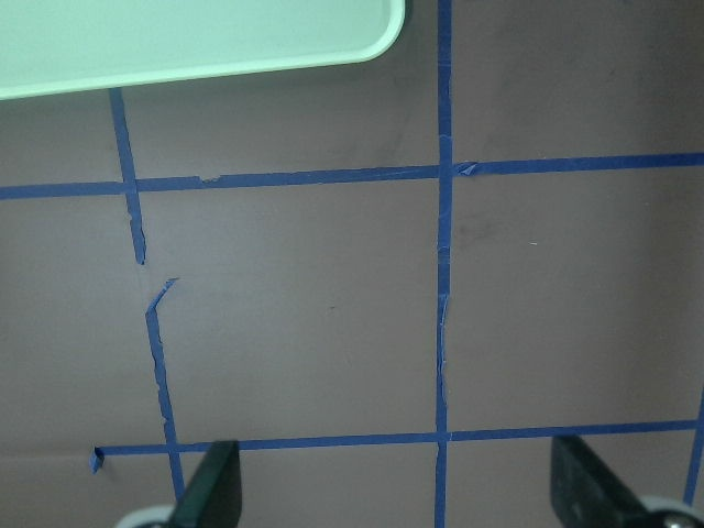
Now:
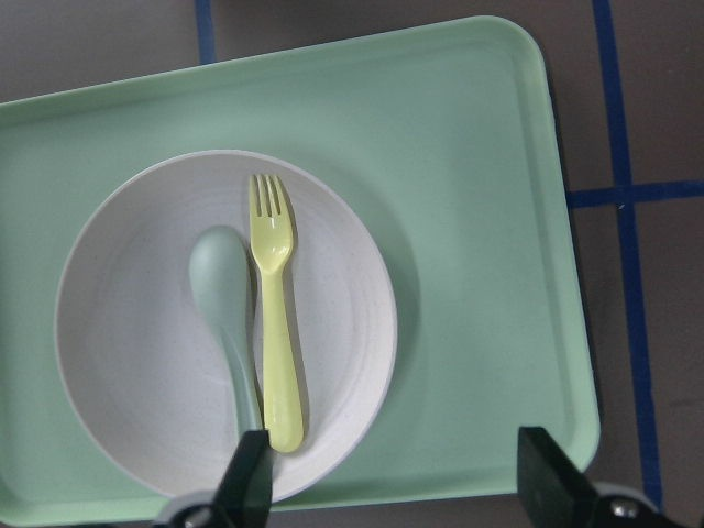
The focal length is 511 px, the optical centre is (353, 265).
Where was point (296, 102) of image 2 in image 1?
out of view
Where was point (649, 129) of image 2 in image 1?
out of view
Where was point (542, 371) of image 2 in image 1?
out of view
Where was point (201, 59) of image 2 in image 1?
out of view
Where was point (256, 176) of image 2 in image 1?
out of view
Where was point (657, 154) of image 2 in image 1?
out of view
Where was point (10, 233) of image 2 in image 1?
out of view
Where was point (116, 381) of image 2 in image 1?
out of view
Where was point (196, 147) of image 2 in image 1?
out of view
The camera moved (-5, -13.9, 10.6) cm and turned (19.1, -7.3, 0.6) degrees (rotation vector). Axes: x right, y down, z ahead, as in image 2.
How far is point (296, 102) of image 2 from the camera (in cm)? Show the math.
Match in image 1: out of view, so can't triangulate
Depth by eye ~ 31.1 cm
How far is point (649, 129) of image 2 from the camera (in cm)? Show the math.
Match in image 1: out of view, so can't triangulate
Depth by eye ~ 28.8 cm
